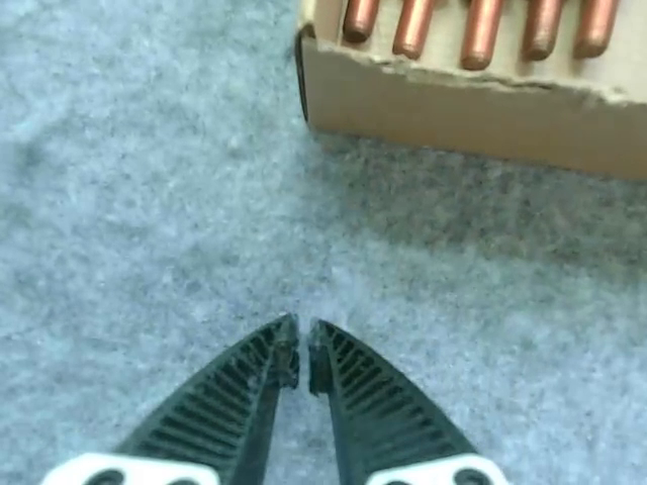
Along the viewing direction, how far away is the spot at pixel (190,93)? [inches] That's 5.8 in.
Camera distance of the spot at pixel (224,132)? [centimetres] Roughly 14.6 cm.
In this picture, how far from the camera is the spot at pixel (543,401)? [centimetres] Close to 13.6 cm.
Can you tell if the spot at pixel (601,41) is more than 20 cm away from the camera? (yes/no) No.
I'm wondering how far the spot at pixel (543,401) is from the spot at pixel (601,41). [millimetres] Around 112 mm, point to point.
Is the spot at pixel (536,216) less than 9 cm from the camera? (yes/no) No.
